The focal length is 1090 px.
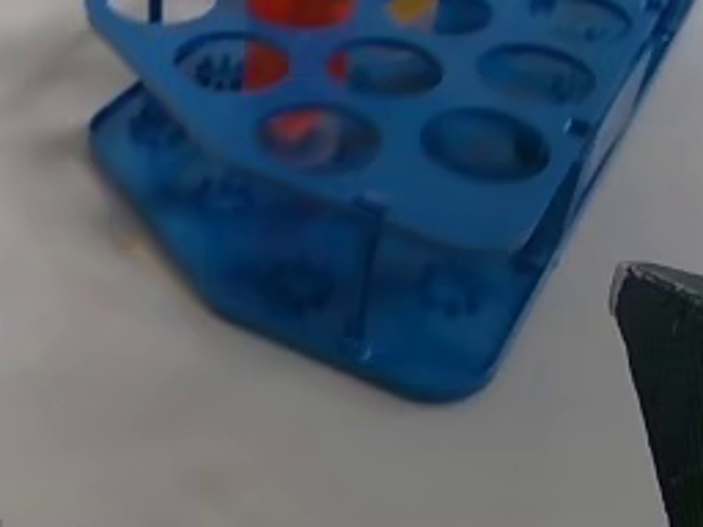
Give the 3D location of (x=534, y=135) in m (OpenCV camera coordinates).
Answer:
(0.039, -0.028, 0.240)

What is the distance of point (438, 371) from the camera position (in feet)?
0.765

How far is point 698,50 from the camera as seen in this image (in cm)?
36.6

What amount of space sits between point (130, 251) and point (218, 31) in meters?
0.058

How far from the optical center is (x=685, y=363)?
9.3 cm

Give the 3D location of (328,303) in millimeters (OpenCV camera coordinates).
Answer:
(-6, 9, 248)

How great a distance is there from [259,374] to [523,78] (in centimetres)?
9.6

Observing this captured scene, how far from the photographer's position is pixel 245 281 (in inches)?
9.91

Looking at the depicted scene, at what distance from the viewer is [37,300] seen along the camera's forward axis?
24.4cm

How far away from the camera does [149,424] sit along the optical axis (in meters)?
0.219

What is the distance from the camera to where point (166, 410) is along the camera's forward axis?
0.223 metres

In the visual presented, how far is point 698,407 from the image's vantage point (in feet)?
0.300

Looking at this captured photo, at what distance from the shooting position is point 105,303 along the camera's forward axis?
0.246 m

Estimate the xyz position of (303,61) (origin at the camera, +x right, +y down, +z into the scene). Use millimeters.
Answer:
(-12, -48, 255)
